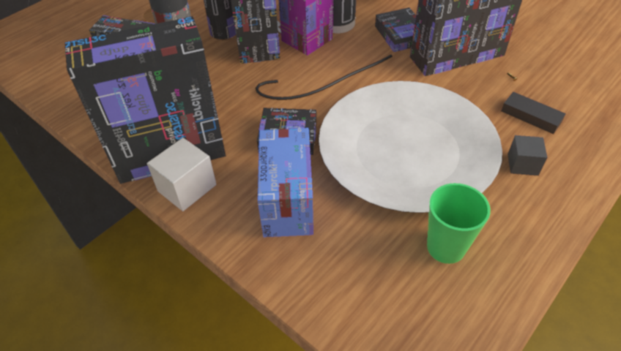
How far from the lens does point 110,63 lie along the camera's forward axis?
0.615 m

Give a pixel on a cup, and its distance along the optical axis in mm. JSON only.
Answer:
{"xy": [455, 213], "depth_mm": 666}

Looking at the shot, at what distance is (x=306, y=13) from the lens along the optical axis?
2.895 feet

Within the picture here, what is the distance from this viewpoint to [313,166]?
77.7cm

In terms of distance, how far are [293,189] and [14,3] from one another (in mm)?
783

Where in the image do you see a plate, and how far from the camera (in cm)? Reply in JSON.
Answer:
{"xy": [408, 143], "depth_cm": 79.8}

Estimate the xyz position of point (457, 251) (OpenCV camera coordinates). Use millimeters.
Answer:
(177, 92, 636)

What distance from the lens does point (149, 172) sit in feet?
2.503

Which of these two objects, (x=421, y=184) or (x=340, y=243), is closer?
(x=340, y=243)

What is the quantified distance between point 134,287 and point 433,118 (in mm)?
1004

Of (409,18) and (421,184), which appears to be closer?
(421,184)

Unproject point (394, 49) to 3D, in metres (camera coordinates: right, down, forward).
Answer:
(0.151, -0.227, 0.945)

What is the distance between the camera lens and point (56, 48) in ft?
3.206

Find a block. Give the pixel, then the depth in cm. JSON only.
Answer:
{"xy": [182, 173], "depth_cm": 69.1}

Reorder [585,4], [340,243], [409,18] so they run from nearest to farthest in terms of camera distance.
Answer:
[340,243]
[409,18]
[585,4]

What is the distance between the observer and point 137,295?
143.6cm

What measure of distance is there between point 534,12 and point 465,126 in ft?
1.252

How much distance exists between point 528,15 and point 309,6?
1.461 ft

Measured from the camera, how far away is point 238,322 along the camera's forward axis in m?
1.379

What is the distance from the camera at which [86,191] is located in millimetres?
1442
